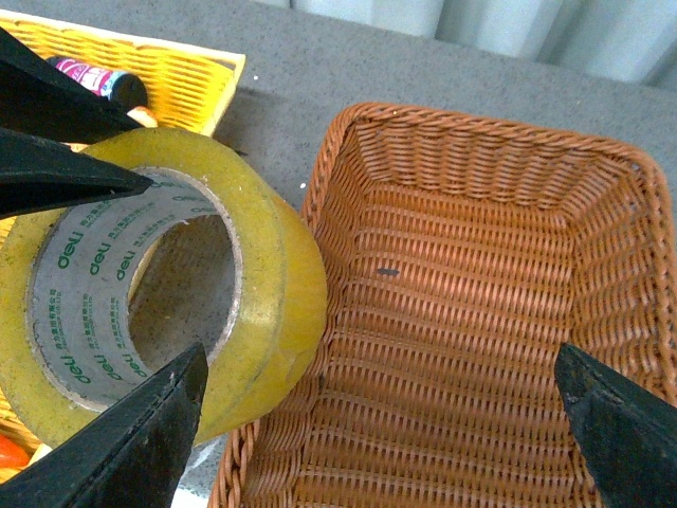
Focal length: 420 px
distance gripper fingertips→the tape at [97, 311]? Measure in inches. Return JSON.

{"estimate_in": 4.9}

